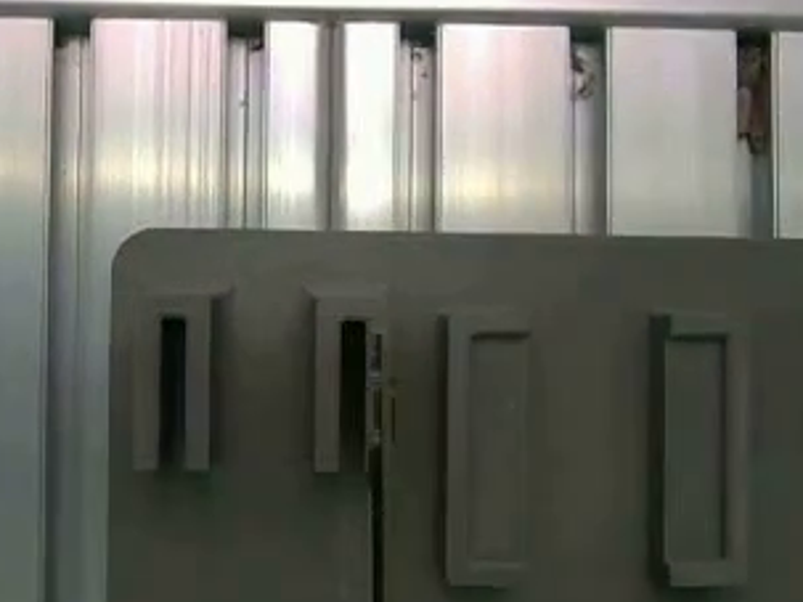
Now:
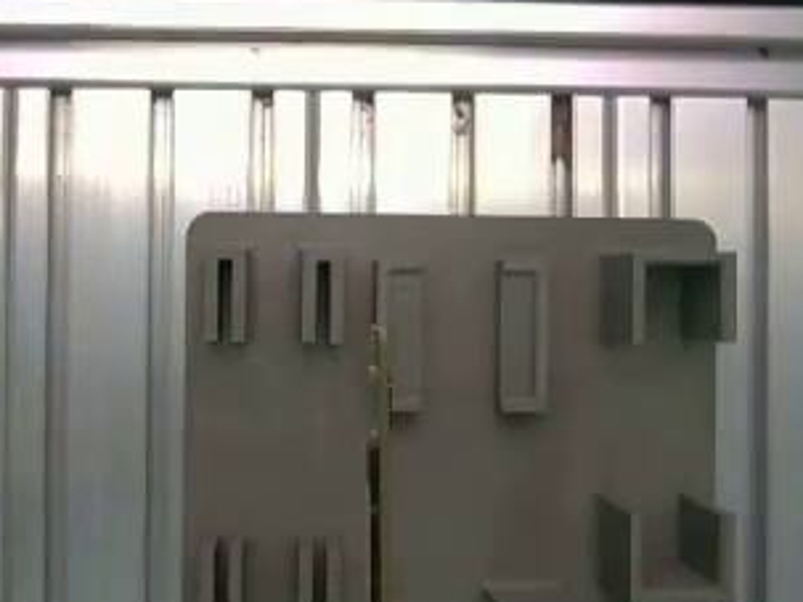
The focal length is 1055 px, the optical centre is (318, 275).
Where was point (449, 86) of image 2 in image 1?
[564, 14]
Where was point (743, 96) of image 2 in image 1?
out of view
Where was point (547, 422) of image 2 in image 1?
[741, 600]
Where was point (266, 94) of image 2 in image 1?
[252, 28]
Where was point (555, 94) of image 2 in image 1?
[742, 30]
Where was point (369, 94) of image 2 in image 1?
[428, 28]
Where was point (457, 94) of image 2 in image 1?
[576, 29]
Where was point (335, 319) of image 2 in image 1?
[373, 423]
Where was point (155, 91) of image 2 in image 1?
[60, 22]
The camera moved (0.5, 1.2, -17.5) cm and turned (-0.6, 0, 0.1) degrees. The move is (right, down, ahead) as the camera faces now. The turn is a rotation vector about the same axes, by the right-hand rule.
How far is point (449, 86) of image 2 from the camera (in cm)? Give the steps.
Match in image 1: (564, 14)
Lens distortion: small
With the camera's turn undone = (564, 14) rotated by (0.6, 0, -0.1) degrees = (564, 2)
Parallax in x = 564 - 449 = 115 px
Pixels from centre = 564 - 318 = 246 px
Depth = (focal length * move right - pixels from centre * move ahead) / parallax = (1055 * 0.5 - 246 * (-17.5)) / 115 = (527.5 - (-4305)) / 115 = 4832.5 / 115 = 42.0 cm
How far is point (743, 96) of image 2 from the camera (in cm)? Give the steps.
Match in image 1: out of view, so can't triangulate
Depth ≈ 42.2 cm
